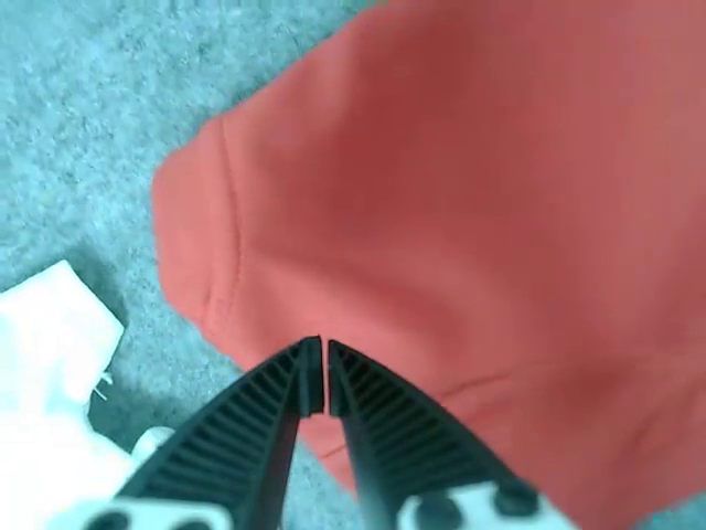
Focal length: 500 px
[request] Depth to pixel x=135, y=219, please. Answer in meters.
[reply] 0.192
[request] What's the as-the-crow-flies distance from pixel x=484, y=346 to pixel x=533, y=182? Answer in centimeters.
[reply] 6.1
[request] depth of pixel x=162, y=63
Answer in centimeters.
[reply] 18.4
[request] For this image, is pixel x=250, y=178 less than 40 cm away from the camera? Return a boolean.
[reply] true
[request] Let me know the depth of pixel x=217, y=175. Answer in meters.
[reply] 0.187
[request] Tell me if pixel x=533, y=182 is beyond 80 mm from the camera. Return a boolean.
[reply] true
